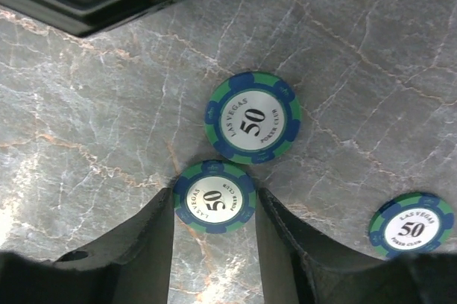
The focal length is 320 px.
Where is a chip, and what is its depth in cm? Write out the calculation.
Position in the image: (252, 111)
Opposite edges: (205, 117), (300, 117)
Span in the image = 300 - 205 = 95 px
True span ~ 3.9 cm
Depth = focal length * true span / span in the image = 320 * 3.9 / 95 = 13.1 cm
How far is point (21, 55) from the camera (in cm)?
12.5
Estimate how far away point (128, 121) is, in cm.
13.7
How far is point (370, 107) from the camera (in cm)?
13.3
